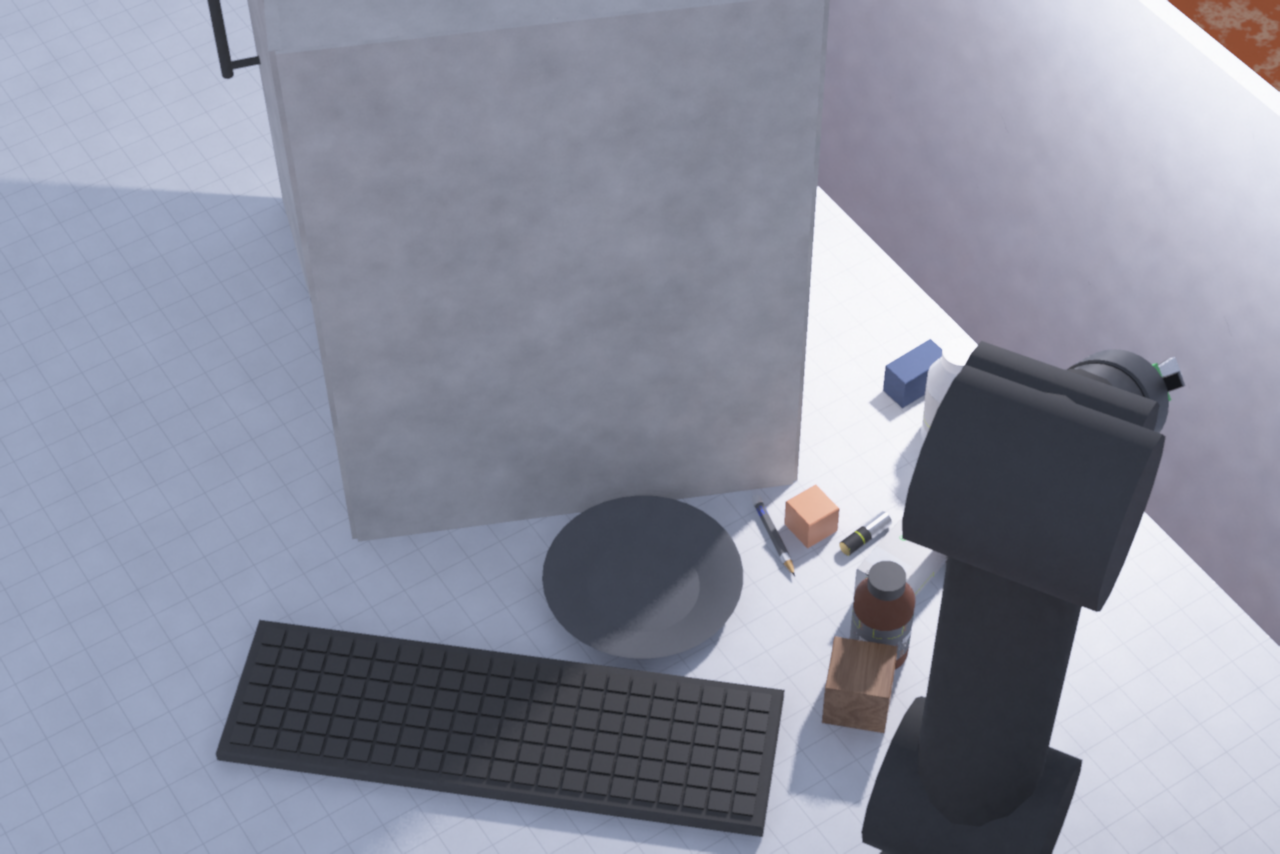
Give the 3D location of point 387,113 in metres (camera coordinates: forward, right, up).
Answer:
(1.639, -0.175, 0.218)

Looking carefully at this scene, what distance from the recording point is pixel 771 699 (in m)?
1.879

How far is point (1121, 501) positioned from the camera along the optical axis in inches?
50.65

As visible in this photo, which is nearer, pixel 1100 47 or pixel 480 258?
pixel 480 258

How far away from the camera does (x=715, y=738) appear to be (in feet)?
6.078

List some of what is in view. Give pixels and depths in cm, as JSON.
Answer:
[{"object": "keyboard", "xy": [506, 727], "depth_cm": 186.1}, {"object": "block", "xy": [910, 373], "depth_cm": 206.9}]

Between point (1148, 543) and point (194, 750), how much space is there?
2.647 feet

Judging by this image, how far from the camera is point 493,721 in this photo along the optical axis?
186.5cm

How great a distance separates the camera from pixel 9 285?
219.6 cm

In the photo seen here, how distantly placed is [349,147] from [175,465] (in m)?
0.502

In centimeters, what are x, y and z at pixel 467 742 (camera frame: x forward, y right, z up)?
(185.3, -13.5, -24.8)

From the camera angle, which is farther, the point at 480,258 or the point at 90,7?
the point at 90,7

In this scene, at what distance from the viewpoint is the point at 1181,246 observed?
7.457ft

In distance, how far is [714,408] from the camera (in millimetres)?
1941

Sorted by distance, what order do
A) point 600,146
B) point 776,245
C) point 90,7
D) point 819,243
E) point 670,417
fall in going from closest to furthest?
point 600,146 → point 776,245 → point 670,417 → point 819,243 → point 90,7

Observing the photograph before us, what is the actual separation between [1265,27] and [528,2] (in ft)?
7.662

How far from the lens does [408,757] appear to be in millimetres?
1844

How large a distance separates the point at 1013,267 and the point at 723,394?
28.70 inches
